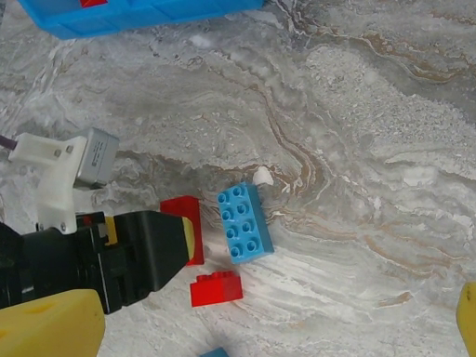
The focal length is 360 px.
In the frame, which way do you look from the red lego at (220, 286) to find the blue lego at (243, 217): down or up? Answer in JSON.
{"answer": "up"}
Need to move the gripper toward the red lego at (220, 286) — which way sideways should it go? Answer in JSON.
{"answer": "left"}
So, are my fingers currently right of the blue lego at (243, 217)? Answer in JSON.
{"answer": true}
